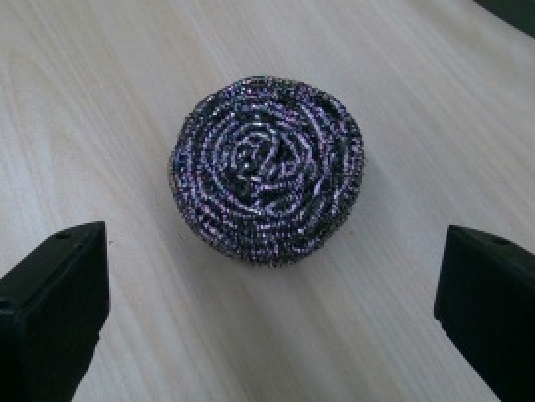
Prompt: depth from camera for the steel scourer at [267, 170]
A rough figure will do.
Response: about 12 centimeters

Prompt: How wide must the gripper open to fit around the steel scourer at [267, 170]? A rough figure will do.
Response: about 6 centimeters

